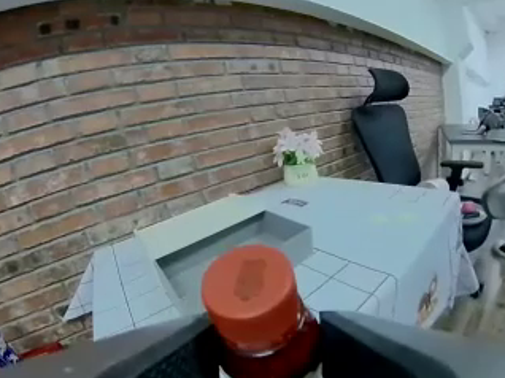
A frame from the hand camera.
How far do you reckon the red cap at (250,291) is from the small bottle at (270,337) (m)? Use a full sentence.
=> The red cap at (250,291) and the small bottle at (270,337) sit about 0.016 m from each other.
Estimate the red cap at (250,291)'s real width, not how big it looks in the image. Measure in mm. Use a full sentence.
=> The physical width of the red cap at (250,291) comes out to 26 mm.
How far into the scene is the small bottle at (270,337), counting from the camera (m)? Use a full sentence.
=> From the viewpoint of this photo, the small bottle at (270,337) is 0.064 m away.
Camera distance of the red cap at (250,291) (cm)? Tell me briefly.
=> The red cap at (250,291) sits 6.5 cm from the camera.
